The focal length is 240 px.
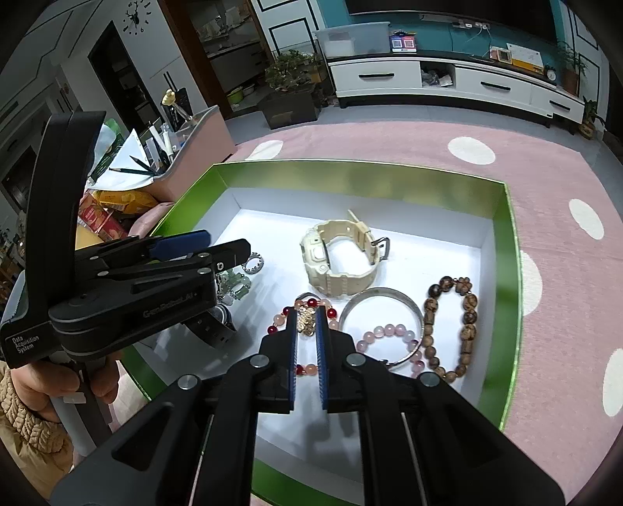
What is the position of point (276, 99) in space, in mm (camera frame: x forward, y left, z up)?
(1390, 215, 1050)

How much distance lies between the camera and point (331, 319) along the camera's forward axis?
172mm

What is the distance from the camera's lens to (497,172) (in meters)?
0.216

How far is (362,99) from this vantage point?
1.402 meters

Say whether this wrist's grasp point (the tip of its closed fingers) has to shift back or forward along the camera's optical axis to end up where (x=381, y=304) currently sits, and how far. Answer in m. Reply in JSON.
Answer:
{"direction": "forward", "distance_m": 0.040}

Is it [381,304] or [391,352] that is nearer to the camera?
[391,352]

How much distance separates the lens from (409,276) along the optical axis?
17.6 centimetres

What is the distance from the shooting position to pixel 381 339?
0.504 ft

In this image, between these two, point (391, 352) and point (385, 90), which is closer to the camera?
point (391, 352)

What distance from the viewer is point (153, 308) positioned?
84mm

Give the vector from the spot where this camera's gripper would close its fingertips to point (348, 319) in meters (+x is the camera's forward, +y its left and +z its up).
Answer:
(0.041, -0.028, -0.012)

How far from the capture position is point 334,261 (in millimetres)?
206

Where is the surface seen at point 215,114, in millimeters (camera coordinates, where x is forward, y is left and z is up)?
(358, 166, 250)

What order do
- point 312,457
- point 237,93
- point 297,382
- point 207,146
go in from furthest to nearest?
point 237,93
point 207,146
point 297,382
point 312,457

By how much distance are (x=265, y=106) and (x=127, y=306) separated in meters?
1.748

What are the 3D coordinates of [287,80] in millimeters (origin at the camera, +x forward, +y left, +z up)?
(1449, 153, 1283)

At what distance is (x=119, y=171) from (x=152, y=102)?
2.952 m

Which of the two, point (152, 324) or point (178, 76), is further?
point (178, 76)

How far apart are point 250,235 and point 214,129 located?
25.6 cm

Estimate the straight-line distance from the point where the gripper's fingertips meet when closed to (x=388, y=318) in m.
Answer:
0.066

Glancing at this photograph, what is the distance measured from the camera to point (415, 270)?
0.178m

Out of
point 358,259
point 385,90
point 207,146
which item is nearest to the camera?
point 358,259

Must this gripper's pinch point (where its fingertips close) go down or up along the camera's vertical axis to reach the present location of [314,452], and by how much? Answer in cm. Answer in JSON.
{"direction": "down", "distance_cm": 9.5}

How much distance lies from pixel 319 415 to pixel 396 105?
1775 millimetres

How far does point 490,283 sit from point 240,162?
238 millimetres

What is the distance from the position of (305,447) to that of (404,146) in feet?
1.145

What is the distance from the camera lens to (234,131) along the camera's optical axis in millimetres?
1847
